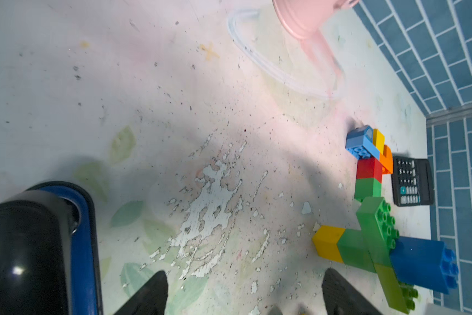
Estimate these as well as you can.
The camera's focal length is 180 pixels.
Input: Please say distance from gripper finger tip until the green brick at 367,186.
Output: about 13.0 inches
Input: Euclidean distance, fingertips → the blue brick at 424,262?
Output: about 7.4 inches
Input: Lateral offset direction of the yellow brick at 325,239 relative to the TCP: left or right?
Output: right
